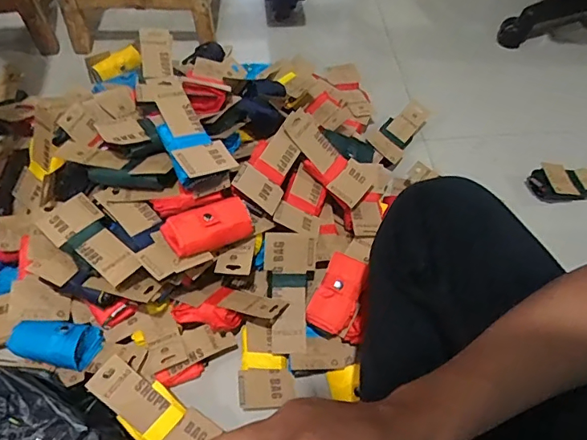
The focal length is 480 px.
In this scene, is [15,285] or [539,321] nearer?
[539,321]

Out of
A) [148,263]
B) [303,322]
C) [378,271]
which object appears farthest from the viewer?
[303,322]

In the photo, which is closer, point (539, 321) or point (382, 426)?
point (382, 426)

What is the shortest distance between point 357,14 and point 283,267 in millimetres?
795

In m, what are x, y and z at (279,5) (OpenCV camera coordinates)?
(-0.032, -0.484, 1.073)

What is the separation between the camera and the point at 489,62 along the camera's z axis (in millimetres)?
1016

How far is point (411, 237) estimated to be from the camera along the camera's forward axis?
0.45 m

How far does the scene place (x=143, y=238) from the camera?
597 millimetres

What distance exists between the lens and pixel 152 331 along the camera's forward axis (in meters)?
0.65

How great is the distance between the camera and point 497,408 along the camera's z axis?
32.2 cm

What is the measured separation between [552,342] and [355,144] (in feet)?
1.66

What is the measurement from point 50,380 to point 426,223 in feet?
1.58

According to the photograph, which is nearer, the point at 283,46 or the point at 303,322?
the point at 303,322

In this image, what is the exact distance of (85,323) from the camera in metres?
0.65

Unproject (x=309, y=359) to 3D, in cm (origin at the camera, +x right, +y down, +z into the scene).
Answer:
(2.1, 17.9, 61.0)

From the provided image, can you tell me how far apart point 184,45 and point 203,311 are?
633mm

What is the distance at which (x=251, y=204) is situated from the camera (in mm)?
645

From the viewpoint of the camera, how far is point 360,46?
105.4 centimetres

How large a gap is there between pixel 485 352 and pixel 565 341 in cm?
6.5

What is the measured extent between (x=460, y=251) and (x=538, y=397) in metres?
0.14

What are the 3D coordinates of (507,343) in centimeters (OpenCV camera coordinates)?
(16.1, 9.3, 35.0)

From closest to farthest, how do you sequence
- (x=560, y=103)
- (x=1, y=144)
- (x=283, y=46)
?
1. (x=1, y=144)
2. (x=560, y=103)
3. (x=283, y=46)

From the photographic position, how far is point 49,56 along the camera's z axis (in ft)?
3.40
